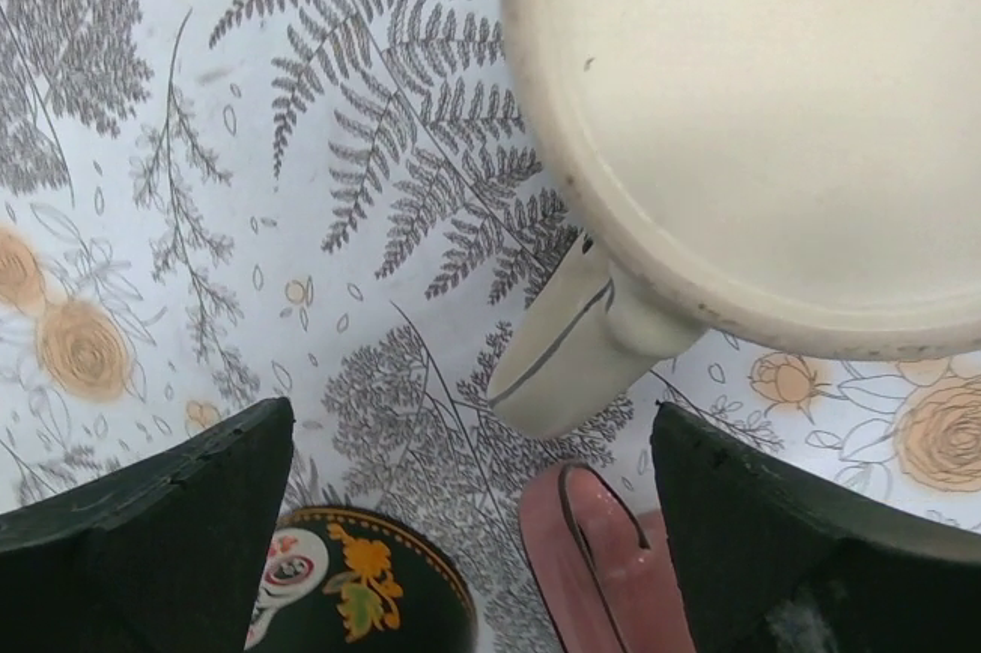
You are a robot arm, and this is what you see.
<question>With a horizontal ruler's zero at the left edge of the photo, which has the smaller reading, the black floral mug located at <361, 620> or the cream mug located at <823, 134>?</question>
<answer>the black floral mug</answer>
<question>If objects in the photo were listed from top to bottom, which of the black floral mug located at <361, 620> or the cream mug located at <823, 134> would come later?</question>
<answer>the black floral mug</answer>
<question>In a camera coordinate system whose z axis points into the scene, would the black floral mug located at <361, 620> sit at a lower z than the cream mug located at <823, 134>?</question>
<answer>no</answer>
<question>After exchanging the positions of the black floral mug located at <361, 620> and the cream mug located at <823, 134>, would the camera see the cream mug located at <823, 134> as the more distant of the two?</question>
<answer>yes</answer>
<question>If I exchange the positions of the cream mug located at <823, 134> and the black floral mug located at <361, 620>, which way does the black floral mug located at <361, 620> travel in this photo, right or left?</question>
<answer>right</answer>
